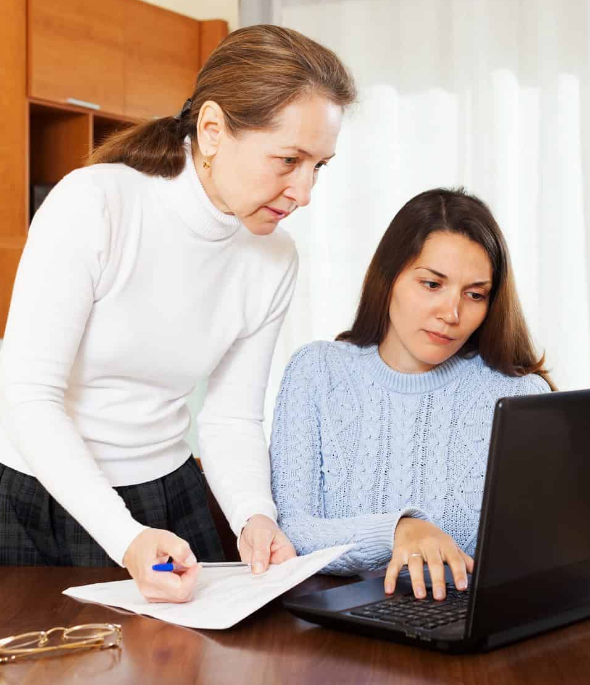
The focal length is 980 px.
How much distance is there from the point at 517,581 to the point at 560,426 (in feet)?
0.47

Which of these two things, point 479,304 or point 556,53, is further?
point 556,53

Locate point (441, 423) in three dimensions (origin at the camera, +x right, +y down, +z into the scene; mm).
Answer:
(241, 133, 1617)

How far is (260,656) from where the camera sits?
0.89 m

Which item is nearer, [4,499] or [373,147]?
[4,499]

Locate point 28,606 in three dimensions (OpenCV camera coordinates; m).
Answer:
(-0.29, 0.28, 1.05)

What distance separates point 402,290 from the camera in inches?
64.6

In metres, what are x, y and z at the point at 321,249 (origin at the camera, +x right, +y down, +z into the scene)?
(0.12, -0.41, 4.36)

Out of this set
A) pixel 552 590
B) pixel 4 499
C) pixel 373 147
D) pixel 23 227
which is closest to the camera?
pixel 552 590

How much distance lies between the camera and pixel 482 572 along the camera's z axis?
84 cm

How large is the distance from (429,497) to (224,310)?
1.45 feet

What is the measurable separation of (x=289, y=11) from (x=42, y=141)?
1296mm

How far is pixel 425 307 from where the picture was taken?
62.8 inches

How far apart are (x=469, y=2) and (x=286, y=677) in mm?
3806

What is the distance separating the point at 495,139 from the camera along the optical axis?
4110 millimetres

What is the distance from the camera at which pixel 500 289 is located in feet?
5.33

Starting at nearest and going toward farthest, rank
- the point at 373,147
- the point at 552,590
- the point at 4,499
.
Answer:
the point at 552,590, the point at 4,499, the point at 373,147

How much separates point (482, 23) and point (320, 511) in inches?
123

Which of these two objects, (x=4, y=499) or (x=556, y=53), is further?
(x=556, y=53)

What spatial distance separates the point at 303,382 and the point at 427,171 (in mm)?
2795

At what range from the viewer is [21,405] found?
1.17 meters

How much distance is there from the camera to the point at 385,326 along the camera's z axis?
1.70m

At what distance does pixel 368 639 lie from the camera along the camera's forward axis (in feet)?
3.03
